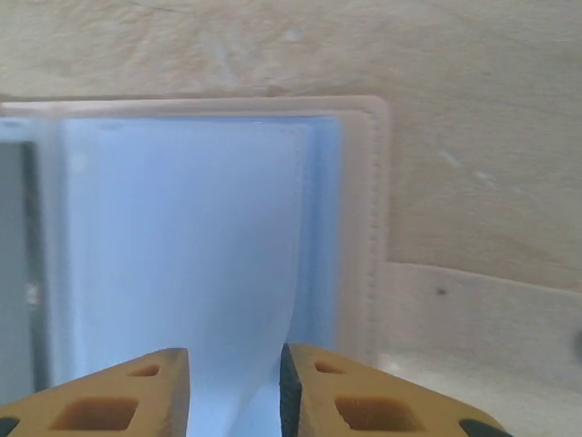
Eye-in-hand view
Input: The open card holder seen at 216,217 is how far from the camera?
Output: 4.6 inches.
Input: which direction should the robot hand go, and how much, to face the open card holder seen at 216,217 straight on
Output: Left: 0.2 inches / up: 0.6 inches.
